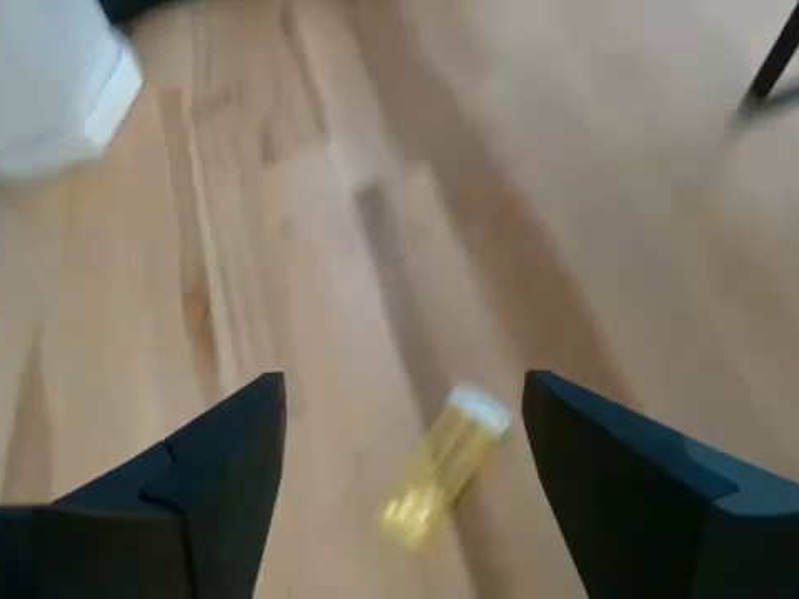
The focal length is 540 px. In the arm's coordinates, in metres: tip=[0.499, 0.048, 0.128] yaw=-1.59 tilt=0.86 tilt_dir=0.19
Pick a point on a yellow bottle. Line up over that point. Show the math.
Yellow bottle: pixel (443, 465)
Spot straight below the gripper: (463, 484)
Offset right in the image ≈ -0.007 m
Offset up in the image ≈ 0.008 m
Image right, in the arm's axes = (cos(yaw), sin(yaw)) = (cos(-1.59), sin(-1.59)) = (-0.019, -1.000)
Image up, in the arm's axes = (-sin(yaw), cos(yaw)) = (1.000, -0.019)
Move = offset right × image right + offset up × image up = -0.007 × (-0.019, -1.000) + 0.008 × (1.000, -0.019) = (0.008, 0.007) m
Goal = tip + move = (0.499, 0.048) + (0.008, 0.007) = (0.507, 0.055) m
Distance to move = √(0.008² + 0.007²) = 0.011 m
Lined up before moving (within 0.02 m)? 0.011 < 0.02, so yes
